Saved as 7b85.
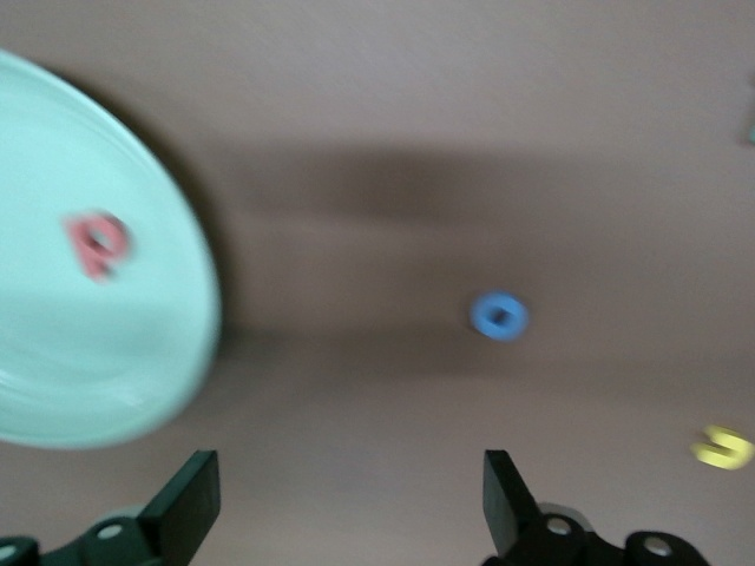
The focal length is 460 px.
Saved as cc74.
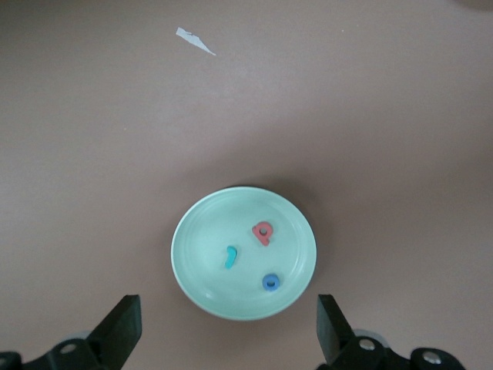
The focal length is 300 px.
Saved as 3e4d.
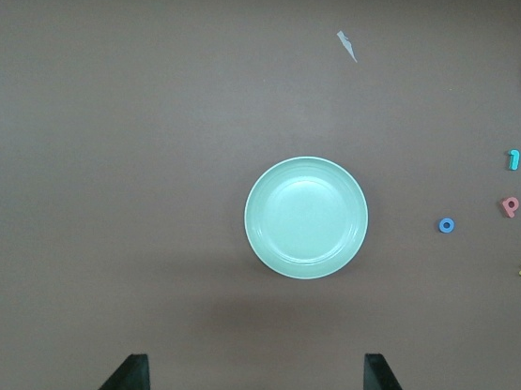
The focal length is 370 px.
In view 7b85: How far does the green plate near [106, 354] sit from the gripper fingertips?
~16.5 cm.
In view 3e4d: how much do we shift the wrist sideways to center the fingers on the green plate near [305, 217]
Right: 5.0 cm.
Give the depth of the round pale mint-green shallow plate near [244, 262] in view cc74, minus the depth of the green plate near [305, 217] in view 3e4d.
-17.3 cm.
